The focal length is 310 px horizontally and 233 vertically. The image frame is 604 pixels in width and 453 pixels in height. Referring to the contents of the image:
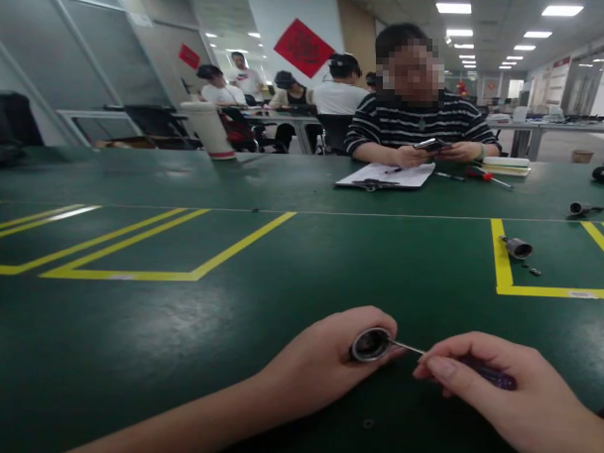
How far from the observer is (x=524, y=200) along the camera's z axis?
56.4 centimetres

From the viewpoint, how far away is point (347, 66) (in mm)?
2388

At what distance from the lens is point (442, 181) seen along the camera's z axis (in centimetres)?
75.4

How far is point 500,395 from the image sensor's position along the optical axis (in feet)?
0.46

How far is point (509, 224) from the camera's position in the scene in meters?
0.49

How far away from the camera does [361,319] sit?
0.24 metres

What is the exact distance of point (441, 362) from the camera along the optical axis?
17.5 cm
